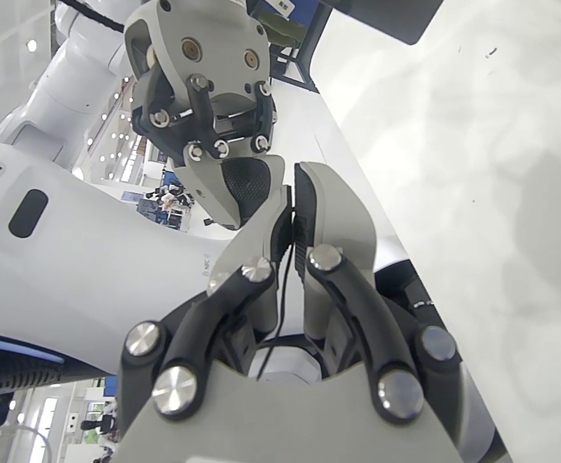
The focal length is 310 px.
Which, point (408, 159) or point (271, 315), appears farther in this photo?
point (408, 159)

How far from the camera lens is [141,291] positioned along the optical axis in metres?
0.394

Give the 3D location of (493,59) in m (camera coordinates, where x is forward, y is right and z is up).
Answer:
(0.257, 0.205, 0.162)

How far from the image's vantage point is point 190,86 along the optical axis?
12.6cm

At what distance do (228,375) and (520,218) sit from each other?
26.3 cm

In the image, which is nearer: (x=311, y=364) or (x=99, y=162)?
(x=311, y=364)

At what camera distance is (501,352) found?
9.34 inches

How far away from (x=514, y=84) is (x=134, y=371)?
33.2cm

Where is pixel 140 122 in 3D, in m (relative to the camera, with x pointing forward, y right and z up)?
(0.131, -0.063, 0.050)

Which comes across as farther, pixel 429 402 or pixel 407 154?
pixel 407 154

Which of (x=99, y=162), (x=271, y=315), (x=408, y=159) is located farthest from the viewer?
(x=99, y=162)

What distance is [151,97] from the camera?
0.125m

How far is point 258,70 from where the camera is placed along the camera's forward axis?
0.159 metres

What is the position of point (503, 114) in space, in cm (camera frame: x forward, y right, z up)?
(24.7, 19.9, 10.3)

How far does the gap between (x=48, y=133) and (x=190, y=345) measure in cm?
47.3

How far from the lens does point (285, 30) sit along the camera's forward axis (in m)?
1.605

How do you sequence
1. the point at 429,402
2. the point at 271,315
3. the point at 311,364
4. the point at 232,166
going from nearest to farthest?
the point at 429,402, the point at 271,315, the point at 232,166, the point at 311,364

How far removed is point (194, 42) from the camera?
0.130 metres

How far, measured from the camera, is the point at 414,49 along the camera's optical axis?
354mm

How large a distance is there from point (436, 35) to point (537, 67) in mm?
143

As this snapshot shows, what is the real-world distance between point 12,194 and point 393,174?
447 mm

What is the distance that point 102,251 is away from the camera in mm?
378

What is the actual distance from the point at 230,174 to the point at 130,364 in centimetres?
11.1
